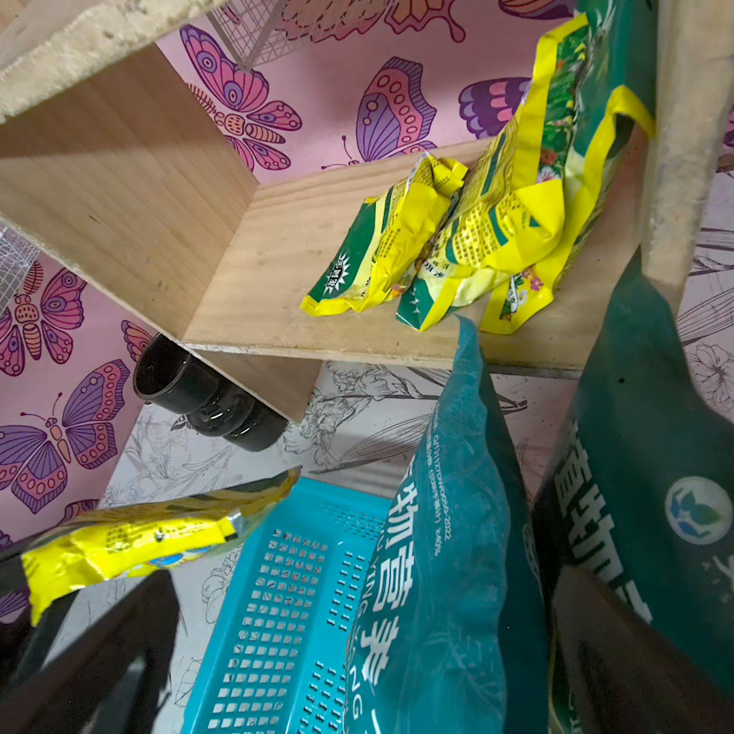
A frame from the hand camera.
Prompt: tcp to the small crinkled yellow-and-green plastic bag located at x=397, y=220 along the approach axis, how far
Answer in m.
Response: 0.181m

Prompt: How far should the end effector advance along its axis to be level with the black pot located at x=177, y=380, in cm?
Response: 31.8cm

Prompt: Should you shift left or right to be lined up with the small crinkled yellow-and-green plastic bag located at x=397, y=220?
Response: right

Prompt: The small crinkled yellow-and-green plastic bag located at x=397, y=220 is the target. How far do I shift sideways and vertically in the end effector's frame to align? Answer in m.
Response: right 0.014m and up 0.049m

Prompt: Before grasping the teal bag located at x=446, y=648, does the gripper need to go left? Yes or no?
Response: no

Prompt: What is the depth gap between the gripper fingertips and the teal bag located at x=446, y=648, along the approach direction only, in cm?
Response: 2.4cm

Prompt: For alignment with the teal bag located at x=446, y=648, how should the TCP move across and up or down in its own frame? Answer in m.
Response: right 0.026m and down 0.060m

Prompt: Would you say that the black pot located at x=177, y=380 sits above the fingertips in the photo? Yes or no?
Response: yes

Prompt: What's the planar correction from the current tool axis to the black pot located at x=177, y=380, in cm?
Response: left 20.6cm and down 12.6cm

